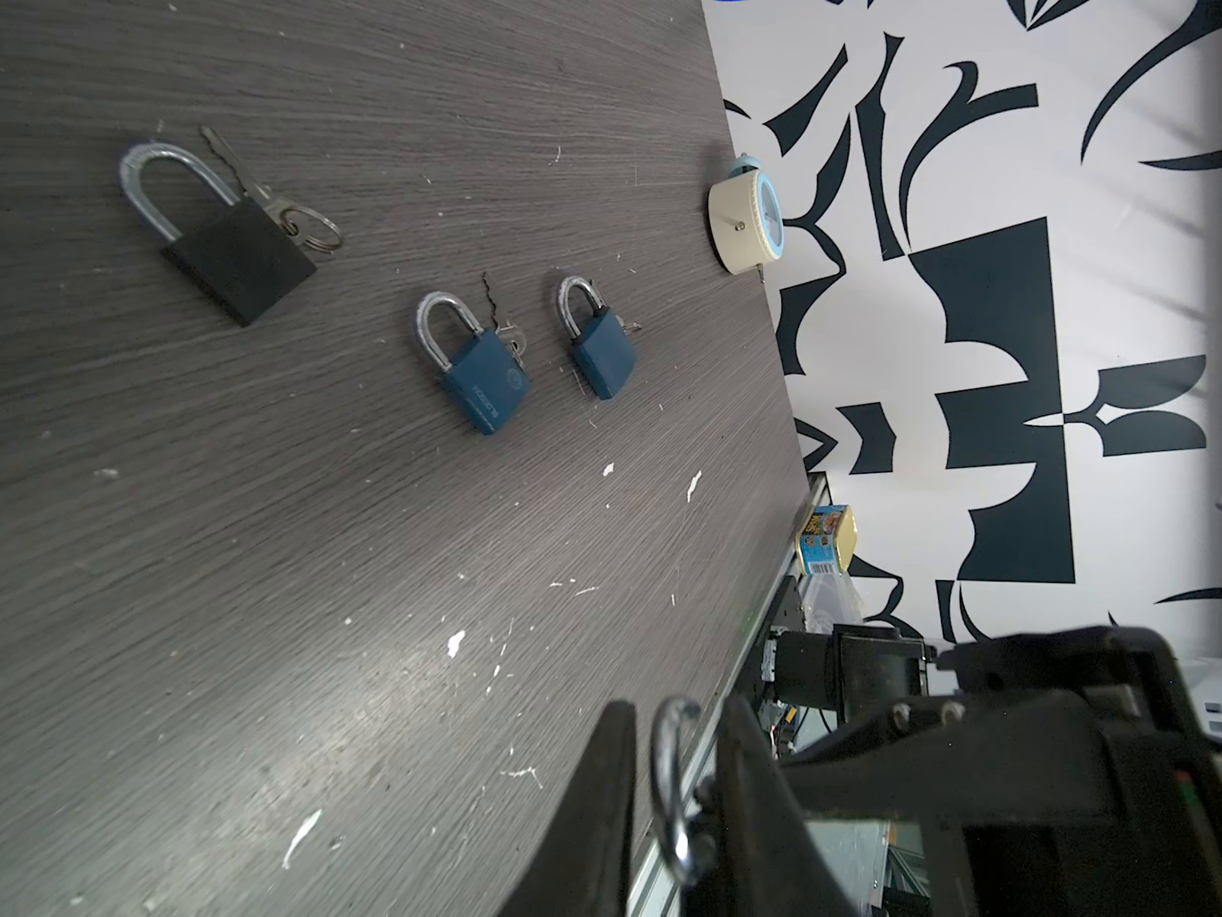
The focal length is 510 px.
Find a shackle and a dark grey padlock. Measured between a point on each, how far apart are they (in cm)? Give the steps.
Shackle: at (141, 154), depth ≈ 15.3 cm
Dark grey padlock: at (237, 256), depth ≈ 16.9 cm
Gap across the image ≈ 2.8 cm
Depth gap = 16.9 − 15.3 = 1.6 cm
Straight-line distance = √(gap across the image² + depth gap²) = √(2.8² + 1.6²) = 3.2 cm
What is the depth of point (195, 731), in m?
0.157
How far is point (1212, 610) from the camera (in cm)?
59.6
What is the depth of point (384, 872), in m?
0.198
